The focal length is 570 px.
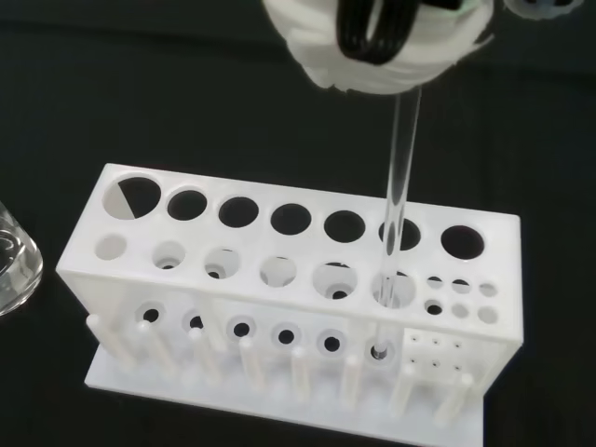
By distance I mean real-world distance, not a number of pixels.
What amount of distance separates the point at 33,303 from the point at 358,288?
0.228 metres

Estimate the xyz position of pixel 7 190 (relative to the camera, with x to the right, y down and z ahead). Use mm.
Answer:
(-219, -25, 430)

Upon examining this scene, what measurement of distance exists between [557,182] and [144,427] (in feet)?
1.066

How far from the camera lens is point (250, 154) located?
44.3cm

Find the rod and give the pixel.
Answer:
(401, 186)

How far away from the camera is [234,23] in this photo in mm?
536

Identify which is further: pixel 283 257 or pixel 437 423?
pixel 437 423

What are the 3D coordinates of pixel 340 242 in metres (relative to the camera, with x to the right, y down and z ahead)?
(0.020, 0.009, 0.292)

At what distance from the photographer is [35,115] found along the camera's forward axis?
47.5 centimetres

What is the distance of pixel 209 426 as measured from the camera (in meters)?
0.328

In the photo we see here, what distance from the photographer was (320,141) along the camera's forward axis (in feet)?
1.471

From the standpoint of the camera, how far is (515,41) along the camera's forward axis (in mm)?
508

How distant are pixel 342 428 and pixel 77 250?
174 millimetres

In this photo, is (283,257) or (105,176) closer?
(283,257)

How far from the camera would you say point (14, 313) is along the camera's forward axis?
0.373m

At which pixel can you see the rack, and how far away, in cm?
[250, 245], 29.2 cm

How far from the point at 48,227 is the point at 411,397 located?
0.900ft

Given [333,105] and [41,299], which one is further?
[333,105]

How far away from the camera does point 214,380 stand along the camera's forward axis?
33.8cm

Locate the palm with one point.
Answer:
(372,47)
